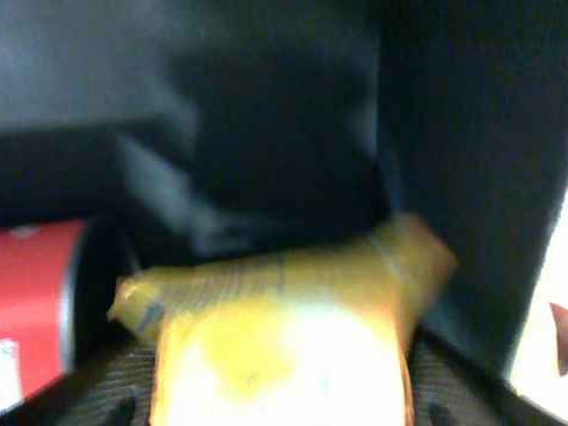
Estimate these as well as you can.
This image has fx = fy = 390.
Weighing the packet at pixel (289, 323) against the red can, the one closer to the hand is the packet.
